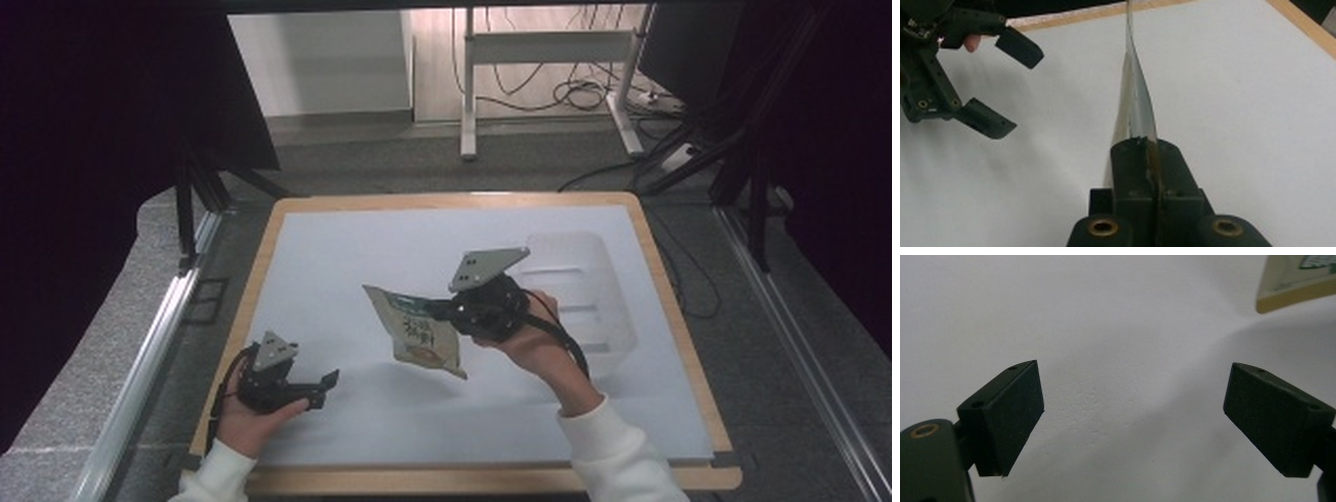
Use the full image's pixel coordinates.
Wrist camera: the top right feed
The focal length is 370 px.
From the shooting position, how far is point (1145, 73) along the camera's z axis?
40.0 cm

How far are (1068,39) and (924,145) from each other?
7.73 inches

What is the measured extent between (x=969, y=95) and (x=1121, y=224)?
0.326m

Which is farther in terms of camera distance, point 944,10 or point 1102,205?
point 944,10

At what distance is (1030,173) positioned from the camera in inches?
12.04

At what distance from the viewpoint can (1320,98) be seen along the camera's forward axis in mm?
394

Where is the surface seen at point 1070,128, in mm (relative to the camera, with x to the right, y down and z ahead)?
(-44, 5, 341)

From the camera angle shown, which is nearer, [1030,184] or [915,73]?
[915,73]

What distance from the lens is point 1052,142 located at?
330 mm

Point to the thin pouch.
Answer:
(1136, 90)

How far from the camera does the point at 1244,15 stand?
0.486 meters

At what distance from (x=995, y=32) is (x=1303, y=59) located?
1.127 feet

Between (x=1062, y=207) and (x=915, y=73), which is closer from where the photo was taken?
(x=915, y=73)

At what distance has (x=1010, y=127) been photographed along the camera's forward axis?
27.6 cm

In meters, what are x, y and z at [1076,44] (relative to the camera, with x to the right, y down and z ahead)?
(-0.048, -0.089, 0.422)

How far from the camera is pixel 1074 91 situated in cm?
37.3

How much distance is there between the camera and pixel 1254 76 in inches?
16.10

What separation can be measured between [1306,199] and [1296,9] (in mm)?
330
